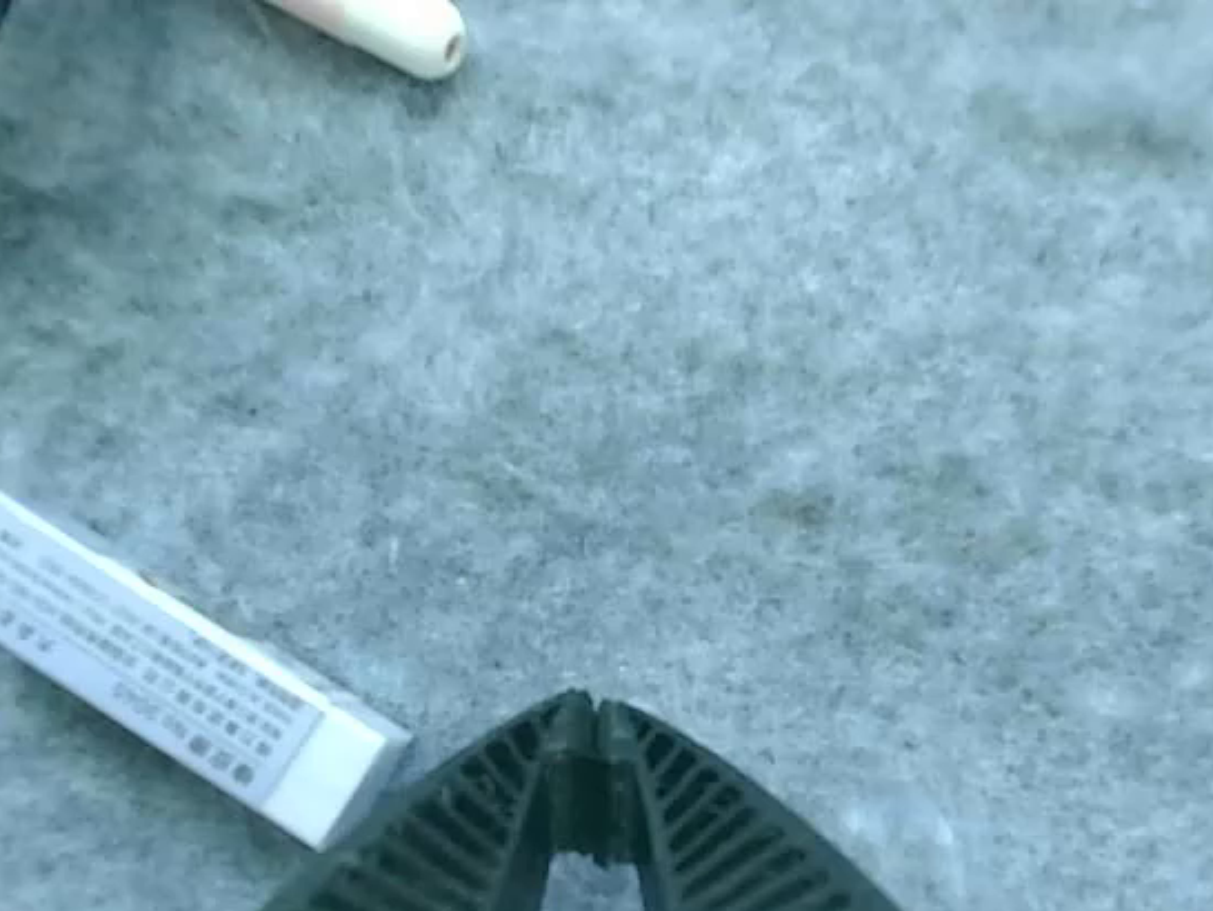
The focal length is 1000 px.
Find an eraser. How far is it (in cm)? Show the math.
Position in the image: (167, 669)
Edges: (124, 728), (197, 614)
Size in the image = √((197 − 124)² + (728 − 614)²) = 135 px
Actual size ≈ 1.6 cm
Distance from the camera = focal length × actual size / size in the image = 1000 × 1.6 / 135 = 11.9 cm
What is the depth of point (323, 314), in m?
0.143
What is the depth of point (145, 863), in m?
0.133
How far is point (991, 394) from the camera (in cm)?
13.8
